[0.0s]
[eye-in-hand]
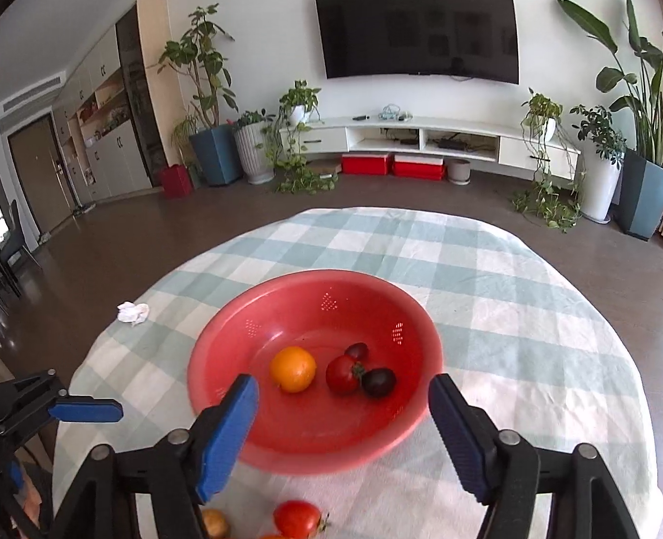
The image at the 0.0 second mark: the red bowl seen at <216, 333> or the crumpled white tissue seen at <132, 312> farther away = The crumpled white tissue
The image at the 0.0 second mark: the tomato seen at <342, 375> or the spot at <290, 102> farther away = The spot at <290, 102>
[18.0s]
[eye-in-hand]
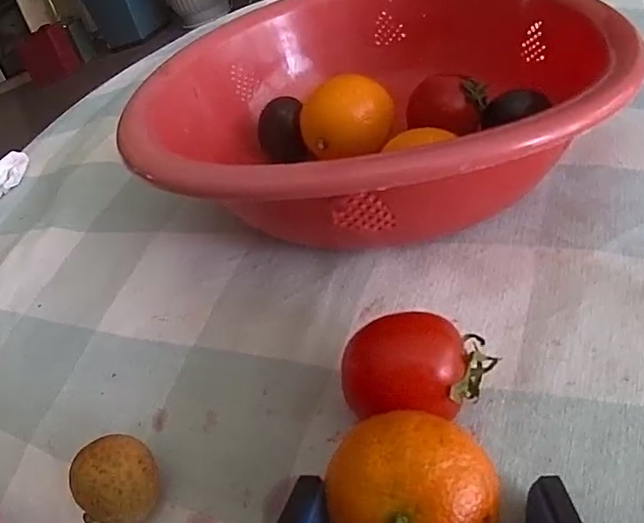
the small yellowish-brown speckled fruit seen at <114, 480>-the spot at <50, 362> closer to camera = The small yellowish-brown speckled fruit seen at <114, 480>
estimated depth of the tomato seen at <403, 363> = 12.3 cm
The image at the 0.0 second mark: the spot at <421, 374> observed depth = 18.6 cm
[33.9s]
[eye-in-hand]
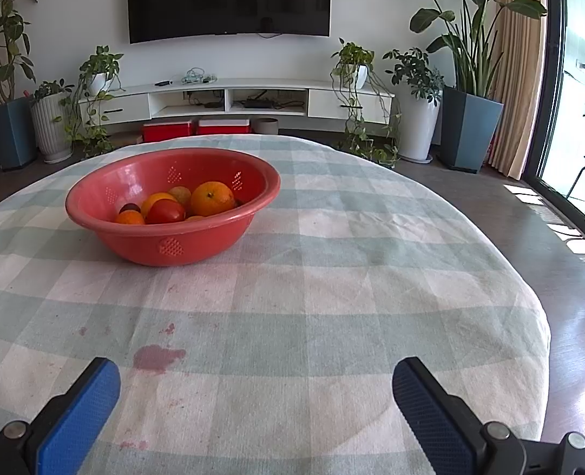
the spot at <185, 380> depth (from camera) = 17.5 cm
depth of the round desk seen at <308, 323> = 22.4 cm
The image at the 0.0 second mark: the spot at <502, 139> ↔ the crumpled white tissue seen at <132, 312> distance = 184.5 cm
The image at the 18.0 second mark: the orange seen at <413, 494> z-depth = 9.5 cm
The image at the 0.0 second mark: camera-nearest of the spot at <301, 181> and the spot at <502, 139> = The spot at <502, 139>
